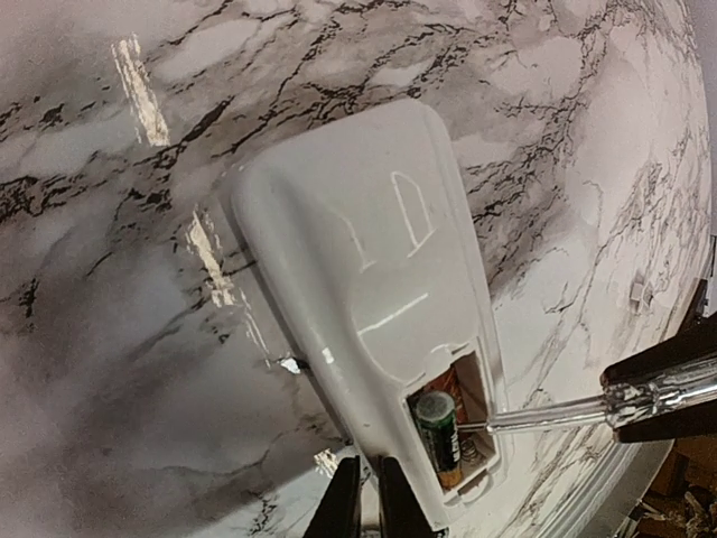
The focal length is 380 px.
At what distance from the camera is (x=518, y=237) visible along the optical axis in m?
0.12

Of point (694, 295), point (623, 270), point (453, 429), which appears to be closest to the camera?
point (453, 429)

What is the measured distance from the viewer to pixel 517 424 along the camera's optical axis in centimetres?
9.5

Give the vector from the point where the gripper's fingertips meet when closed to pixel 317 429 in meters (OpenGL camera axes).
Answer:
(-0.014, 0.011, -0.004)

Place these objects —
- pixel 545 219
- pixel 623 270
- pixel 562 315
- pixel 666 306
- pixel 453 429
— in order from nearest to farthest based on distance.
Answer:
1. pixel 453 429
2. pixel 545 219
3. pixel 562 315
4. pixel 623 270
5. pixel 666 306

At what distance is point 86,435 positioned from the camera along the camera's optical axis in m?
0.07

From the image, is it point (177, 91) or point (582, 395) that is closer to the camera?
point (177, 91)

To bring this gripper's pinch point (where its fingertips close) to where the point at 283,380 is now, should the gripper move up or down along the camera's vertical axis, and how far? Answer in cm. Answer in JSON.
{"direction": "up", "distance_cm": 2.8}

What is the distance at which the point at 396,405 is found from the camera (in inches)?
3.20

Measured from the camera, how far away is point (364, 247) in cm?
7.0

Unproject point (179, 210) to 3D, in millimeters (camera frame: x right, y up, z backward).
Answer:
(-37, 13, -69)

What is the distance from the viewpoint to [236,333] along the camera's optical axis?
0.08 metres

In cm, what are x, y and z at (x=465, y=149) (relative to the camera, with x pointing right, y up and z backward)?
(3.0, 3.8, -10.5)

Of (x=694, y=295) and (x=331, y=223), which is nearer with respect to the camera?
(x=331, y=223)

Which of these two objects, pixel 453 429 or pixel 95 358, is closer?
pixel 95 358

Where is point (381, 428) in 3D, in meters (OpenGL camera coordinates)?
(0.004, -0.035, -0.084)

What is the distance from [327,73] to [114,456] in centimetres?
10.3

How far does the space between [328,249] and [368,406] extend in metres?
0.04

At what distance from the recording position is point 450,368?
0.09 m

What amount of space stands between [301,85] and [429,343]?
2.52 inches

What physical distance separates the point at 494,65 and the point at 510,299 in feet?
0.27

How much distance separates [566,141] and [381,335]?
0.12 metres

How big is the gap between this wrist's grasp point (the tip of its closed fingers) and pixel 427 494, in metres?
0.02

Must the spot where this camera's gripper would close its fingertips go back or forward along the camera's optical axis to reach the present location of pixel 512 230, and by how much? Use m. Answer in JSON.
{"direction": "forward", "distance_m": 0.030}

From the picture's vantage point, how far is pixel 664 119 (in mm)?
209

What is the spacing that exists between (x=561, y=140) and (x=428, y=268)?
100mm

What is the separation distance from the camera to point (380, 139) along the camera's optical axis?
69 millimetres
